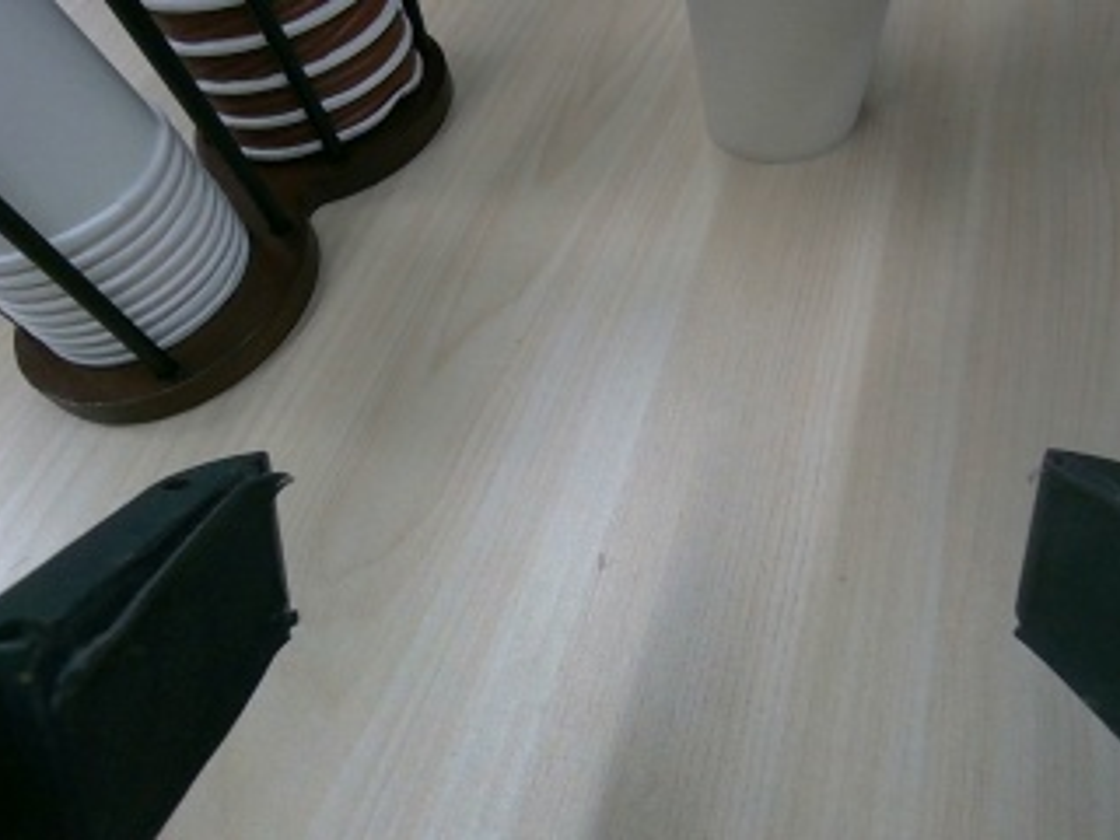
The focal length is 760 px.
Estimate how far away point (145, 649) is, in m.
0.063
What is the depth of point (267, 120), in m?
0.266
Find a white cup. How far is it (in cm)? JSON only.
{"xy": [778, 78], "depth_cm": 23.1}
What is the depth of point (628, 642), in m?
0.181
